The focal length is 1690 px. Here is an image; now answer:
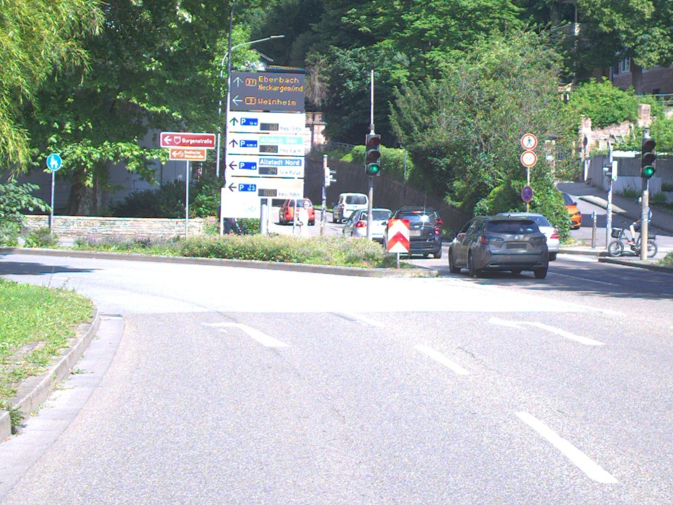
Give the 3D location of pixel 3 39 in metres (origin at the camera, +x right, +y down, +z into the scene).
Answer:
(-4.26, -2.71, 21.77)

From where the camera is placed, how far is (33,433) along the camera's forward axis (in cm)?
1112

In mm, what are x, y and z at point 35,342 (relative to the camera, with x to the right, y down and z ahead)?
(-2877, 850, 16299)

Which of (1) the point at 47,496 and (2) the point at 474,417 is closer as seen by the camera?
(1) the point at 47,496

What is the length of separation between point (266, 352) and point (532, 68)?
179 feet

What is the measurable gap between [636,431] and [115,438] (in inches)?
136

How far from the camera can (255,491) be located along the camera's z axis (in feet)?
29.6

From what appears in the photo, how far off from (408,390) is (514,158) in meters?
57.6

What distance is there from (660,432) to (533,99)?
2074 inches

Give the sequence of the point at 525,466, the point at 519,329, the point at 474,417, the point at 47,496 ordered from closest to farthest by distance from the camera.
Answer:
1. the point at 47,496
2. the point at 525,466
3. the point at 474,417
4. the point at 519,329

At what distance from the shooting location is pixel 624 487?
30.1ft

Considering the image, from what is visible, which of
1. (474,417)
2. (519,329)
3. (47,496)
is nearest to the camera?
(47,496)

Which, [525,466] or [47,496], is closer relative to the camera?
[47,496]

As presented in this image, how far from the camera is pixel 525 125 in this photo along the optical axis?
2476 inches

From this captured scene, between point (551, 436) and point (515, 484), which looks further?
point (551, 436)

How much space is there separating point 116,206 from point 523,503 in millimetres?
59845

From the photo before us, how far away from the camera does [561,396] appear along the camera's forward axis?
44.2ft

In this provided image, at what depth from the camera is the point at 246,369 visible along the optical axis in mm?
15719

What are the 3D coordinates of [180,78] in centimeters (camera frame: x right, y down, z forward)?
(-596, -662, 6494)

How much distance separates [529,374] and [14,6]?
10464 mm

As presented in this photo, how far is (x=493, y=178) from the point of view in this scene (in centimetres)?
7003

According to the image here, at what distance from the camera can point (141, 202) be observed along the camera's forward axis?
69.4 m

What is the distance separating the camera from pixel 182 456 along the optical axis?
10.2 m
